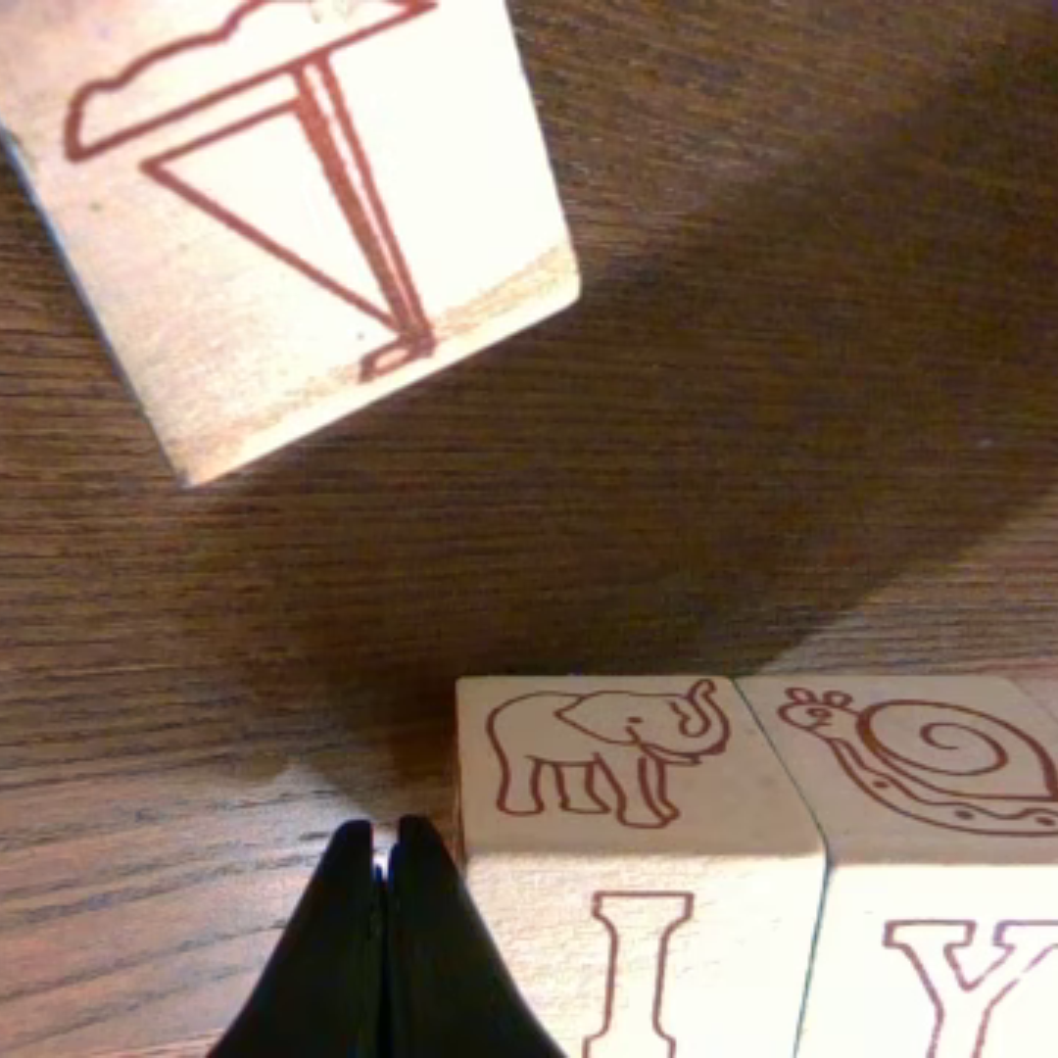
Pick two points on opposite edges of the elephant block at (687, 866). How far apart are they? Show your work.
Actual span ≈ 3.0 cm
Endpoints: (462, 866), (824, 866)
Span in pixels = 824 - 462 = 362 px
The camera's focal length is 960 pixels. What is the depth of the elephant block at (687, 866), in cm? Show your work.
Depth = focal length * actual span / span in pixels = 960 * 3.0 / 362 = 8.0 cm
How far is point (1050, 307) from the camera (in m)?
0.12
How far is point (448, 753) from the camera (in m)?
0.11
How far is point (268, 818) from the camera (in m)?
0.11
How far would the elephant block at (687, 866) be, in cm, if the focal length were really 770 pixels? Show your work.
Depth = focal length * actual span / span in pixels = 770 * 3.0 / 362 = 6.4 cm
